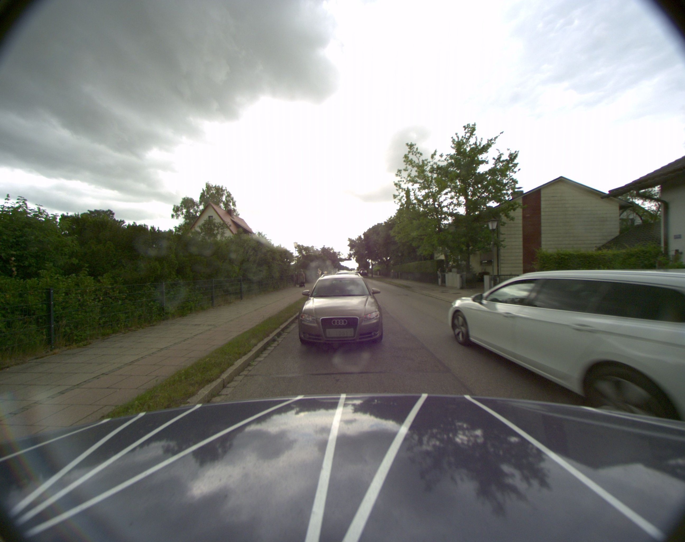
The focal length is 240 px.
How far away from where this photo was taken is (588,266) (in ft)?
41.3

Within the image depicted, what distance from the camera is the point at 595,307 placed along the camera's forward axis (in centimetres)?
239

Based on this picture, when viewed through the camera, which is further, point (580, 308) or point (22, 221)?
point (22, 221)

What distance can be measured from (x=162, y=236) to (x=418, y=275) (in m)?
24.5

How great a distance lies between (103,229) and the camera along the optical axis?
733 centimetres

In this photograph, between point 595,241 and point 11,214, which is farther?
point 595,241

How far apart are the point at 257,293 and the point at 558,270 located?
53.5 feet

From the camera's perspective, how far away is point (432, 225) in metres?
17.8

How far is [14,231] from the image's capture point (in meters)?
4.67

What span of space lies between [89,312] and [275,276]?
12.1 metres

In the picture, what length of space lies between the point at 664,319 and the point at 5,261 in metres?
9.30

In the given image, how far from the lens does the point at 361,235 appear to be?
5205 centimetres

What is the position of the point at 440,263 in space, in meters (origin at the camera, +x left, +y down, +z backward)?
(-8.65, -0.87, -21.59)

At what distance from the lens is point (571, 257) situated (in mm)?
12596

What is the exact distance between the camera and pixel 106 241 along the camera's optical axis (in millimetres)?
6748

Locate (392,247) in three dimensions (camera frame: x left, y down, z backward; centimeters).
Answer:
(-922, -498, -4546)

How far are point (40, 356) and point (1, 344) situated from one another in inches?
21.6

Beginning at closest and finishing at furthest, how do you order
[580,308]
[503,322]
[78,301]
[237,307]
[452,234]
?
[580,308] < [503,322] < [78,301] < [237,307] < [452,234]

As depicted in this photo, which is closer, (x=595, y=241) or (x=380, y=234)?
(x=595, y=241)

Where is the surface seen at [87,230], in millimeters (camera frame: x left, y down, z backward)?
(7482, -1272, -7026)

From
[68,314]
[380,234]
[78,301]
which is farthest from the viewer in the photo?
[380,234]

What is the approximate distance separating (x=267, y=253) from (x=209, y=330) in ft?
32.3

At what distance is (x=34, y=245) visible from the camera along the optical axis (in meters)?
4.97
